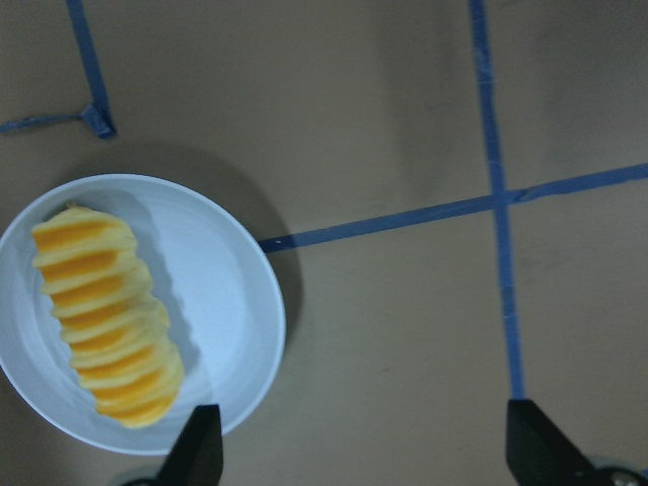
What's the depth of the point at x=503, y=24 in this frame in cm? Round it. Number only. 29
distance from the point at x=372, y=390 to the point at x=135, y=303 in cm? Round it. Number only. 18
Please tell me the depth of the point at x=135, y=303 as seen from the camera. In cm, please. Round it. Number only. 30
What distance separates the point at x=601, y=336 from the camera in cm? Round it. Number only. 34
